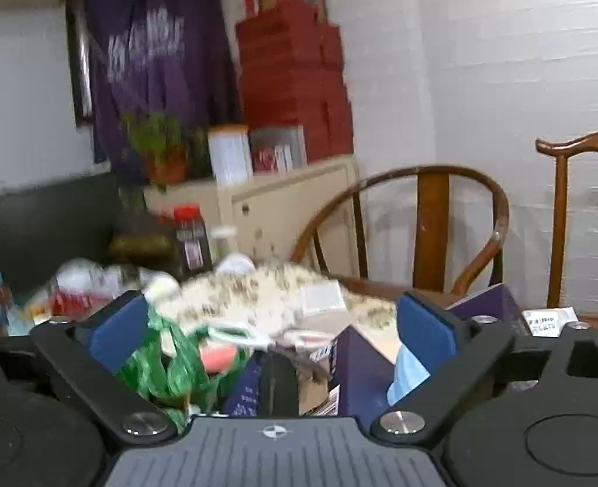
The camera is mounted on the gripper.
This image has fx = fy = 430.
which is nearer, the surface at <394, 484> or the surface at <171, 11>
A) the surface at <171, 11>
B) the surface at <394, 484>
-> B)
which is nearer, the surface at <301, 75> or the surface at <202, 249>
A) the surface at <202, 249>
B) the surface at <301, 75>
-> A)
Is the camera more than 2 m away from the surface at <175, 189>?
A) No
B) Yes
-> A)
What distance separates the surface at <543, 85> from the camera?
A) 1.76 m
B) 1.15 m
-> B)
